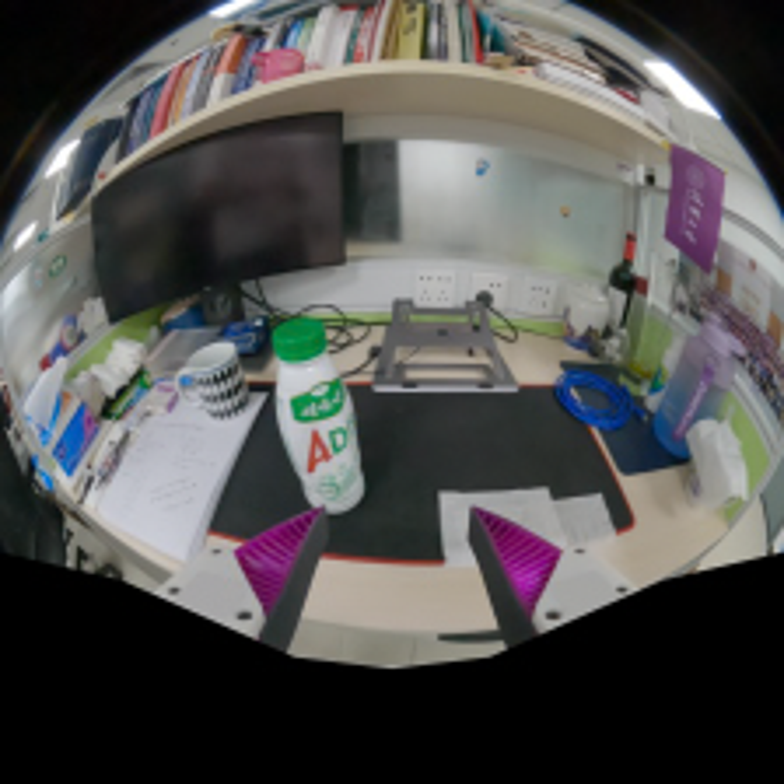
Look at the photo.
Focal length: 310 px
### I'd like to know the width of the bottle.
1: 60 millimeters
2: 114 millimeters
1

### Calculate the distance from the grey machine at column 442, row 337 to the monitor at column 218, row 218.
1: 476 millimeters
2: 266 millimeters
1

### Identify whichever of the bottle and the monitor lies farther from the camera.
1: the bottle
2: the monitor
2

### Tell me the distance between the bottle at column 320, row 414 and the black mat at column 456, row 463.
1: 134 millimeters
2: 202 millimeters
2

